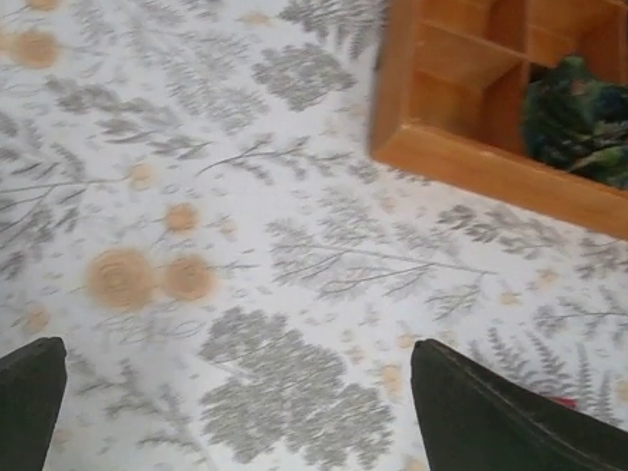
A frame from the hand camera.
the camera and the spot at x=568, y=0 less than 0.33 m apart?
no
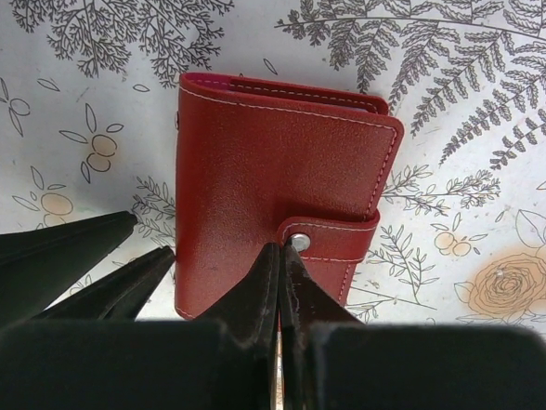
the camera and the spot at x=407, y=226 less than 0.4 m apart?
yes
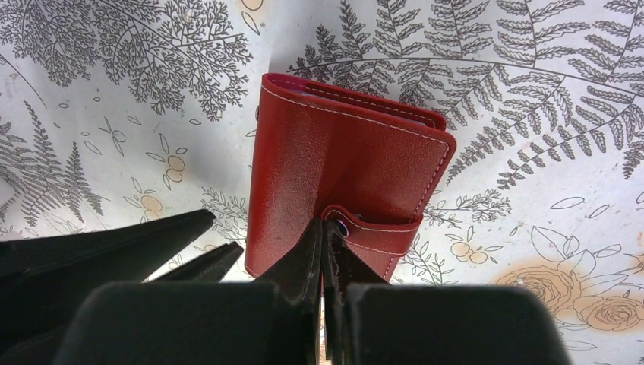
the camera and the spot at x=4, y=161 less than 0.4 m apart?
yes
